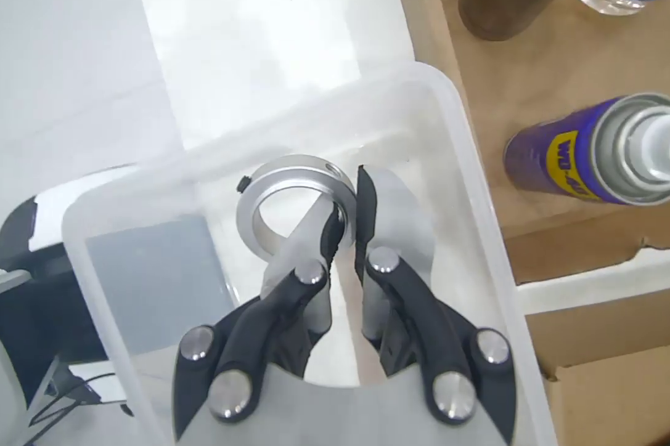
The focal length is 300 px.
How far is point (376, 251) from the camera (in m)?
0.088
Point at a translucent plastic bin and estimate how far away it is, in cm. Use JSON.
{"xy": [161, 260], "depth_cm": 20.0}
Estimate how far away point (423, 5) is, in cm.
13.8
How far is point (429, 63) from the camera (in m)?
0.167
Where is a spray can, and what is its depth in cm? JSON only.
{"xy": [632, 150], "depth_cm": 9.8}
